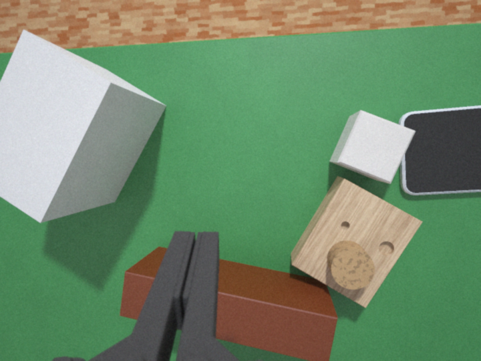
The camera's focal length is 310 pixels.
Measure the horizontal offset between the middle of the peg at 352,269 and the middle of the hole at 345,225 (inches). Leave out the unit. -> 1.1
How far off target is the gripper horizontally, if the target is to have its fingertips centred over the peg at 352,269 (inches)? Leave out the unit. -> 3.9
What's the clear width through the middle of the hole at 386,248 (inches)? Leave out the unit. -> 0.5
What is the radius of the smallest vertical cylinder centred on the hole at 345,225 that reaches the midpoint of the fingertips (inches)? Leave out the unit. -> 3.5
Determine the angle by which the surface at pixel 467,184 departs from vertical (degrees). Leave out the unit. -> 90
